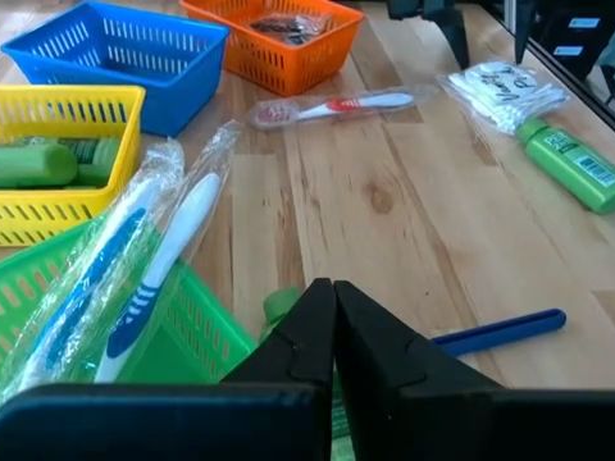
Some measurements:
> closer one? the surface at (x=130, y=128) / the surface at (x=205, y=176)
A. the surface at (x=130, y=128) B. the surface at (x=205, y=176)
B
> I want to know how far the surface at (x=296, y=252) is from the camera.
A. 0.26 m B. 1.55 m C. 0.86 m D. 0.48 m
A
> ok so the surface at (x=94, y=370) and the surface at (x=533, y=287), which one is further away from the camera in this shot
A. the surface at (x=94, y=370) B. the surface at (x=533, y=287)
B
> For this image, determine the depth of the surface at (x=237, y=33).
A. 0.65 m B. 0.37 m
B
> Tell me how far it is between the surface at (x=533, y=287) and the surface at (x=296, y=252).
A. 0.15 m B. 0.26 m
A
> how far the surface at (x=217, y=64) from the surface at (x=94, y=370)
A. 0.28 m B. 0.15 m C. 0.50 m
A
